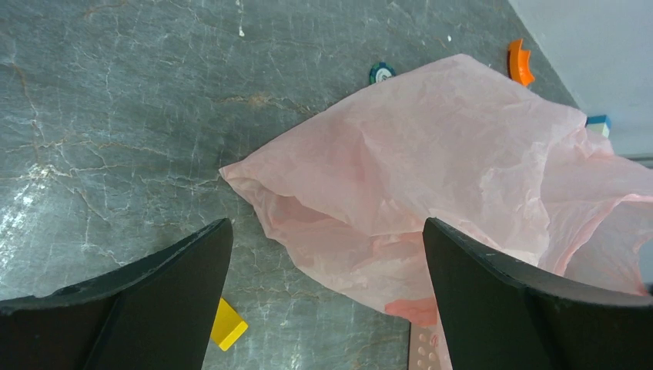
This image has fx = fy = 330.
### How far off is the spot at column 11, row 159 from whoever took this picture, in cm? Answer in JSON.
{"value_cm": 19.8}

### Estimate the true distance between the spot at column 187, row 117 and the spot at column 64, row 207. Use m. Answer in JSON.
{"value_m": 0.100}

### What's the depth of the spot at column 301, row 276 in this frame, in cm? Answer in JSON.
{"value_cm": 31.3}

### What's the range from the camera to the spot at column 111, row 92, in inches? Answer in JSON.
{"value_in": 8.9}

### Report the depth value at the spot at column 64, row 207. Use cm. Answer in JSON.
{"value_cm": 21.2}

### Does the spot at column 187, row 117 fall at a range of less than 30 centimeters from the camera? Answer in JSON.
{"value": true}

